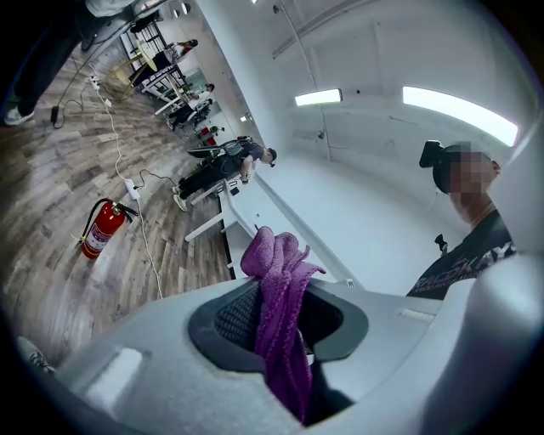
Operator: Determine whether the point at column 291, row 158 is located at a distance greater than 200 centimetres from the camera. (Y/N)
Robot: Y
Operator: Determine whether the point at column 294, row 215 is located at a distance greater than 350 centimetres from the camera. (Y/N)
Robot: N
Operator: Determine whether the point at column 181, row 253 is located at a distance greater than 80 centimetres from the camera. (Y/N)
Robot: Y
Operator: Determine whether the point at column 208, row 174 is located at a distance greater than 300 centimetres from the camera. (Y/N)
Robot: N
Operator: Determine whether the point at column 268, row 206 is located at a distance greater than 380 centimetres from the camera. (Y/N)
Robot: N
